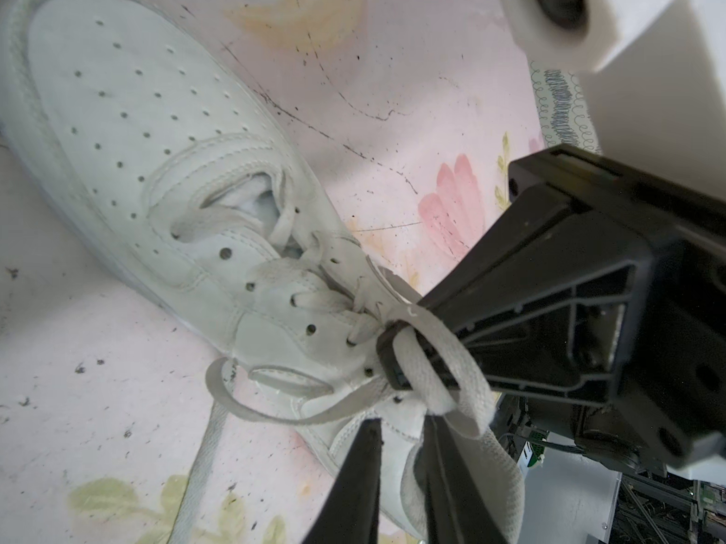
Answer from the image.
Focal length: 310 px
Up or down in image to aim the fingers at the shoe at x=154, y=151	Up
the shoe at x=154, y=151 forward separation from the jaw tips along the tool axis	44 mm
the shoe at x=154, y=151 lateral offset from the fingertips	Left: 81 mm
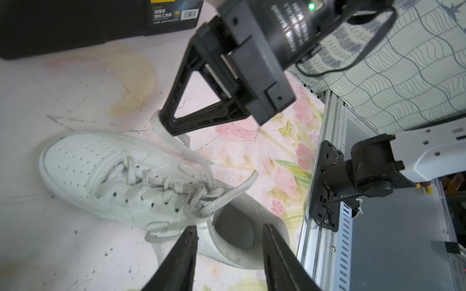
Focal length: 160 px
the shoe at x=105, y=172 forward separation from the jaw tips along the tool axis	74 mm
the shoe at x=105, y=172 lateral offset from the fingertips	Left: 128 mm
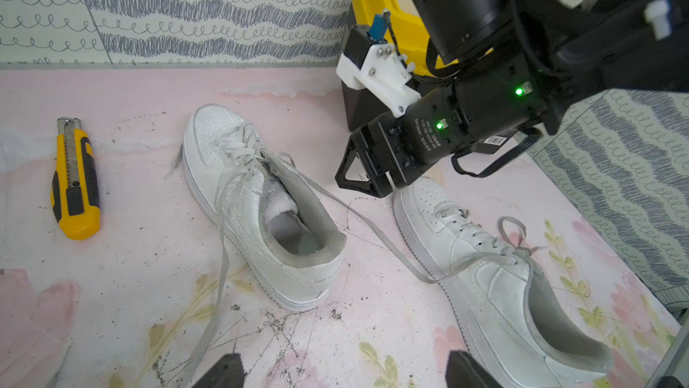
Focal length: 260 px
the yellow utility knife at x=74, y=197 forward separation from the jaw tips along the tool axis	187 mm
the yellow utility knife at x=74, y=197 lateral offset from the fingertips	Left: 278 mm
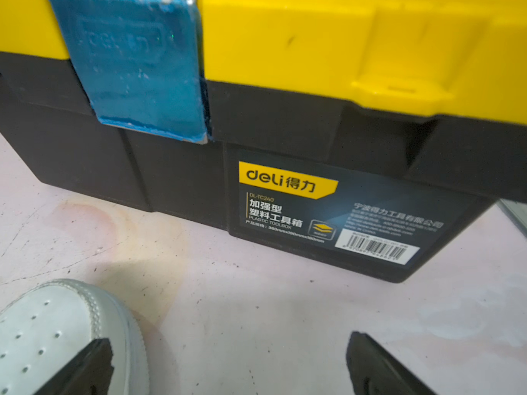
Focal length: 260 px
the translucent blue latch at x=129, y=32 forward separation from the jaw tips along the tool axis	55 mm
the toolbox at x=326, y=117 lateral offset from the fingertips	Right: 38 mm
